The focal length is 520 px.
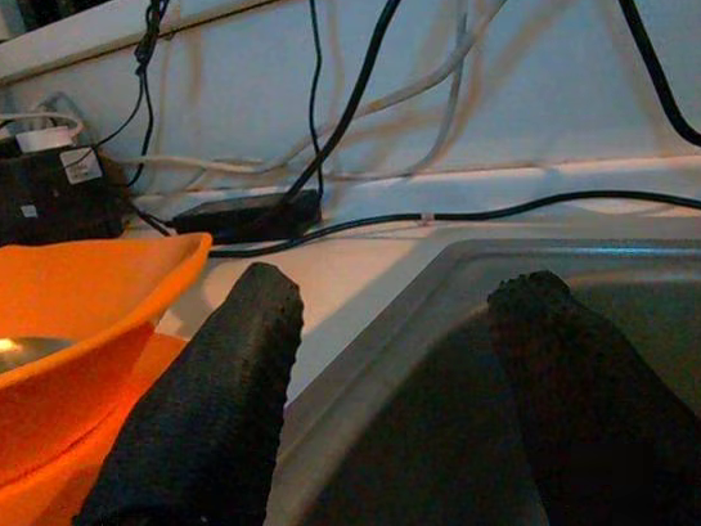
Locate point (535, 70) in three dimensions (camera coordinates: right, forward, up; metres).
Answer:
(0.132, 0.356, 0.138)

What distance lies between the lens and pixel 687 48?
1.016 ft

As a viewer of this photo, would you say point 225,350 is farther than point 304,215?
No

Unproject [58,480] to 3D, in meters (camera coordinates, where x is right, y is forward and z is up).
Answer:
(-0.111, 0.196, -0.082)

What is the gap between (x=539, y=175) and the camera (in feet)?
1.256

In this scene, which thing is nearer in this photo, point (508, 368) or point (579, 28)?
point (508, 368)

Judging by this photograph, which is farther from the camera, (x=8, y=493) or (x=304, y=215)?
(x=304, y=215)

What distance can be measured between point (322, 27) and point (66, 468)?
35.8 cm

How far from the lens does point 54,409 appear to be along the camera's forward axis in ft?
0.589

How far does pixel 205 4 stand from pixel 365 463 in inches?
16.60

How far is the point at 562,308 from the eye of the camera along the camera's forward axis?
0.084 meters

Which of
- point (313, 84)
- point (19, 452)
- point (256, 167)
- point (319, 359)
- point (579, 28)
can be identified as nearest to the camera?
point (19, 452)

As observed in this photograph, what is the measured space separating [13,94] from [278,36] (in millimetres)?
469

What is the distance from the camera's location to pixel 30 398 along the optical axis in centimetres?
16.4

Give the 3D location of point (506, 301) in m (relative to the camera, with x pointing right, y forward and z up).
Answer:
(0.030, 0.097, -0.007)

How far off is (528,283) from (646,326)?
0.761 feet

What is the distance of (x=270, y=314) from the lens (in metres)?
0.085

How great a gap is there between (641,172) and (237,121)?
0.357 m

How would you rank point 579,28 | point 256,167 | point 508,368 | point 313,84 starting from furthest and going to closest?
point 256,167
point 313,84
point 579,28
point 508,368

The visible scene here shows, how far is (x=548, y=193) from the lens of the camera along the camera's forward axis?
0.381 metres

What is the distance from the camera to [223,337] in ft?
0.250

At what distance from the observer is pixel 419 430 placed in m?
0.237

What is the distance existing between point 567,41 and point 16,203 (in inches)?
21.80
